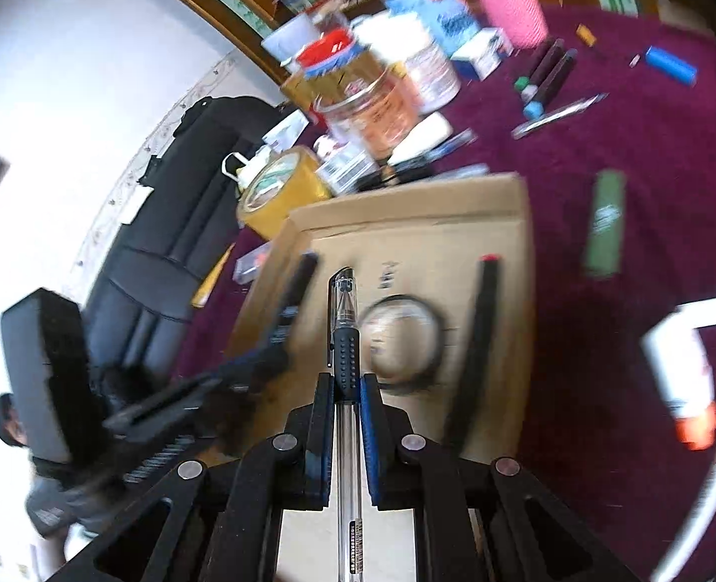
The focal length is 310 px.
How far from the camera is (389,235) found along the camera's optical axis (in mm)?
234

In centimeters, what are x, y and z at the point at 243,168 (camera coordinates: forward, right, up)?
(88.3, -36.3, 39.7)

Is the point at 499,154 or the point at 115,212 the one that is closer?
the point at 499,154

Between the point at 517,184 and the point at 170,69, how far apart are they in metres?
1.71

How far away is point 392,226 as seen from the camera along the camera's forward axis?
23.4cm

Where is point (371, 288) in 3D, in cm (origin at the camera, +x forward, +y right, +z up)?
(22.0, 1.0, 0.2)

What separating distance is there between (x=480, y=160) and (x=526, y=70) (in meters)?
0.16

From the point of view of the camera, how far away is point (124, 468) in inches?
2.93

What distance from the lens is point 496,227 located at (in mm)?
183

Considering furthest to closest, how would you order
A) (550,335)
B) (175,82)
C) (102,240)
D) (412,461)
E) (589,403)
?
1. (175,82)
2. (102,240)
3. (550,335)
4. (589,403)
5. (412,461)

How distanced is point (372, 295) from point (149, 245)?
42.07 inches

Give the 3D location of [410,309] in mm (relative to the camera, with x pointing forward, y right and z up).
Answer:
(181, 31, -11)

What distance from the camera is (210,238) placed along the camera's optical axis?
1.06 m

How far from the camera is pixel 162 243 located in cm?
96.0

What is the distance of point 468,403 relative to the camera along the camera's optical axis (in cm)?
13.8

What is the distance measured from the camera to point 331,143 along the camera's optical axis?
1.119ft

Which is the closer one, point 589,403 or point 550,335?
point 589,403

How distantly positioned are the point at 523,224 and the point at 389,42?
0.23 metres

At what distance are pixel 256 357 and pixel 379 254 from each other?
119mm

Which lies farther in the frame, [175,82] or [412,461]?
[175,82]

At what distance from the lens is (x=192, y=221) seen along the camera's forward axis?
1.02m

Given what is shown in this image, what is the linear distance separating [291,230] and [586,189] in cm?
25.0

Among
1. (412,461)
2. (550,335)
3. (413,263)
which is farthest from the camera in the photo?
(413,263)
